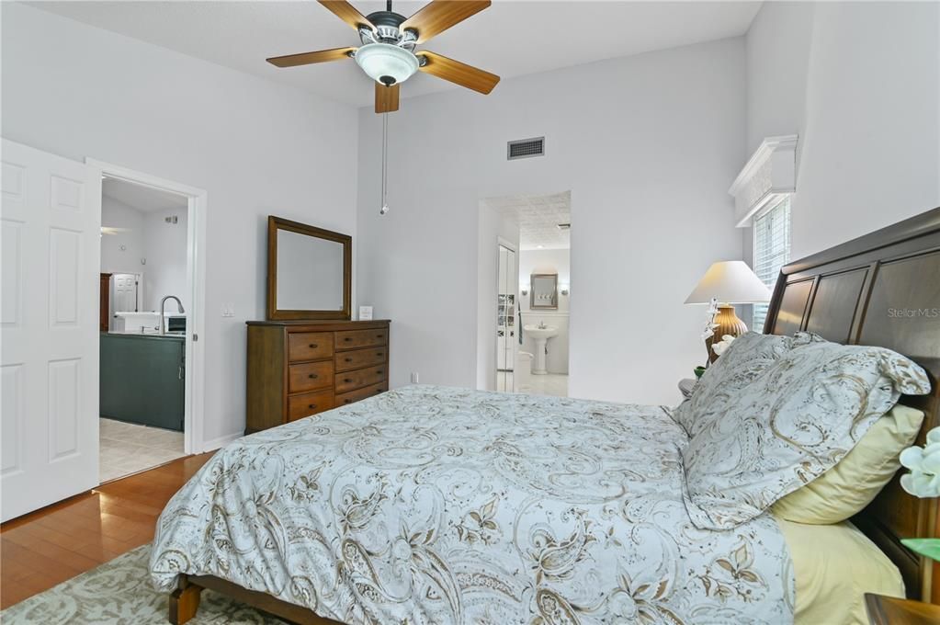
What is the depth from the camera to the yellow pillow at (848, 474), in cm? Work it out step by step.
Edges: (785, 521), (922, 411)
Physical span parallel to the image plane: about 39.6 cm
Apparent span = sqrt((922 - 785)^2 + (521 - 411)^2) = 176 px
Focal length: about 440 px
Distance from the camera = focal length * physical span / apparent span = 440 * 39.6 / 176 = 99.0 cm
